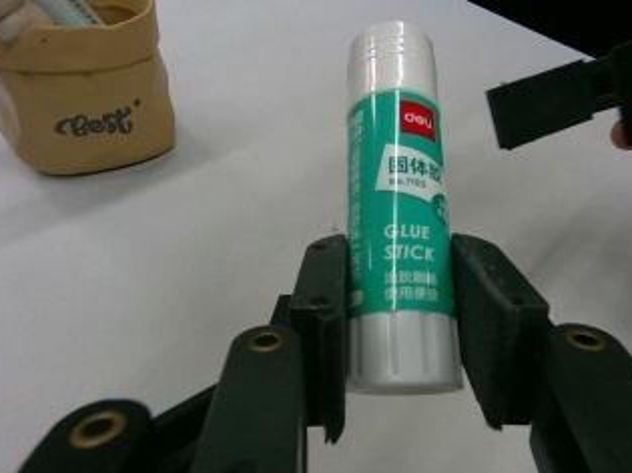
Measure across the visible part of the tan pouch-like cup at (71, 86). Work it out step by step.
True size: about 7.1 cm
Opposite edges: (61, 26), (87, 172)
Size in pixels = sqrt((87 - 61)^2 + (172 - 26)^2) = 148 px
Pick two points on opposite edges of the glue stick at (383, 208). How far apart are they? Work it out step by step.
True size: about 1.9 cm
Opposite edges: (350, 208), (446, 208)
Size in pixels = 446 - 350 = 96 px
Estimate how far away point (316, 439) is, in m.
0.158
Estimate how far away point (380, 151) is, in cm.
8.8
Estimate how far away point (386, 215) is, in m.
0.082
